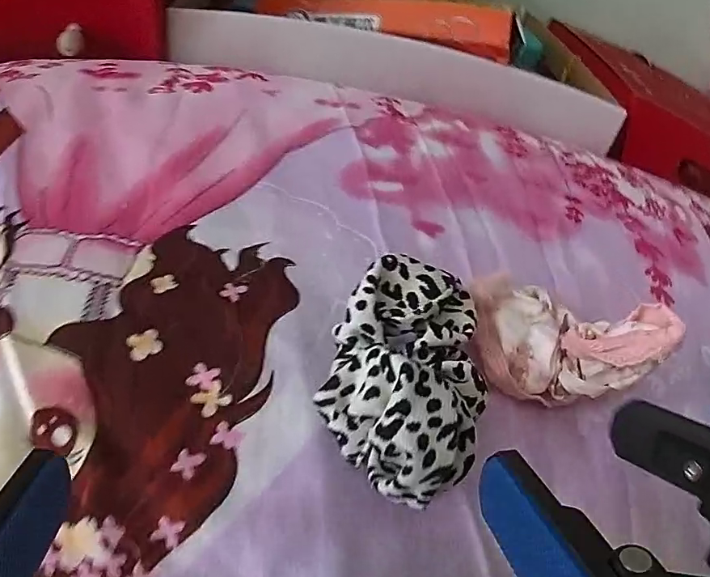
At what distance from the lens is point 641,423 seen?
0.130 meters

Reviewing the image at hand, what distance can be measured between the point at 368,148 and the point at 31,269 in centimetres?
20.0

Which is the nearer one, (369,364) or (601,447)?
(369,364)

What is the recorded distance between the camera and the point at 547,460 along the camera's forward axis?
17.9 cm

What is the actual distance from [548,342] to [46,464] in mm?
168

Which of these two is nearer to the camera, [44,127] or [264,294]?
[264,294]

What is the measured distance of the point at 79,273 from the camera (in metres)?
0.183

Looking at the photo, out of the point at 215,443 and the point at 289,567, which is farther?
the point at 215,443

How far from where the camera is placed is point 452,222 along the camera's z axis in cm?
26.3

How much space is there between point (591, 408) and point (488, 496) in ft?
0.398

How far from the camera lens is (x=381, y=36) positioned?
13.91 inches

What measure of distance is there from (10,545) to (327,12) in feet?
1.444

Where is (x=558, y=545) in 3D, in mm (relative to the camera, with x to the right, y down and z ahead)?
(38, 44, 75)

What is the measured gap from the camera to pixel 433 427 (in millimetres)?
125

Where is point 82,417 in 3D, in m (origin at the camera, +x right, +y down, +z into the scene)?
(-0.091, 0.043, 0.146)

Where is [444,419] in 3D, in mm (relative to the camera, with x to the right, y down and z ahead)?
(24, 34, 127)

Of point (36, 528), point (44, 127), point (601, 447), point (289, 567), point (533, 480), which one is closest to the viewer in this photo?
point (36, 528)

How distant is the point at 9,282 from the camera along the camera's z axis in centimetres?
16.9

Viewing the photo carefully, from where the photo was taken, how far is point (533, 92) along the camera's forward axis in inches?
14.97

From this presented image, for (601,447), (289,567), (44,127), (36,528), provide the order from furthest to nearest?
(44,127) → (601,447) → (289,567) → (36,528)

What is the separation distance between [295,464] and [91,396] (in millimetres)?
75

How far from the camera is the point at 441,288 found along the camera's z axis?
0.176 meters

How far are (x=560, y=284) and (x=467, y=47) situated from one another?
0.221m
